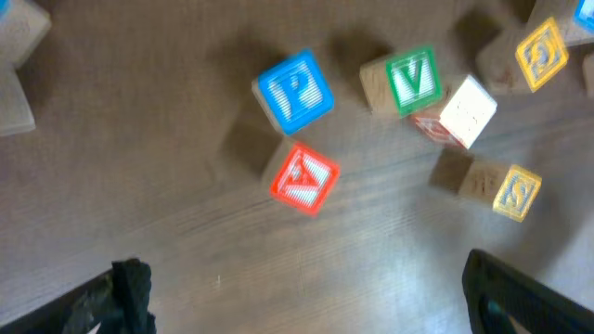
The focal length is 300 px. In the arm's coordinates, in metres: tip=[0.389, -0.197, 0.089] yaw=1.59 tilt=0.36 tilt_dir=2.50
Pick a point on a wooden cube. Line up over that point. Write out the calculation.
Wooden cube: pixel (300, 177)
Going straight down, the gripper lands at: (260, 194)
Error right in the picture ≈ 0.017 m
Error up in the picture ≈ 0.017 m
Picture right, in the arm's axes = (cos(yaw), sin(yaw)) = (cos(1.59), sin(1.59)) = (-0.019, 1.000)
Picture up, in the arm's axes = (-sin(yaw), cos(yaw)) = (-1.000, -0.019)
Move = error right · picture right + error up · picture up = 0.017 · (-0.019, 1.000) + 0.017 · (-1.000, -0.019) = (-0.017, 0.017) m
Target = tip + move = (0.389, -0.197) + (-0.017, 0.017) = (0.372, -0.180) m
Distance to move = √((-0.017)² + 0.017²) = 0.024 m
Lined up before the move (within 0.02 m)? 0.024 ≥ 0.02, so no
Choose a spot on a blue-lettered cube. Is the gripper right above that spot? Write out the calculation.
Blue-lettered cube: pixel (291, 89)
Going straight down, the gripper lands at: (260, 194)
Error right in the picture ≈ 0.012 m
Error up in the picture ≈ 0.063 m
Picture right, in the arm's axes = (cos(yaw), sin(yaw)) = (cos(1.59), sin(1.59)) = (-0.019, 1.000)
Picture up, in the arm's axes = (-sin(yaw), cos(yaw)) = (-1.000, -0.019)
Move = error right · picture right + error up · picture up = 0.012 · (-0.019, 1.000) + 0.063 · (-1.000, -0.019) = (-0.063, 0.011) m
Target = tip + move = (0.389, -0.197) + (-0.063, 0.011) = (0.326, -0.186) m
Distance to move = √((-0.063)² + 0.011²) = 0.064 m
Lined up (within 0.02 m)? 0.064 ≥ 0.02, so no
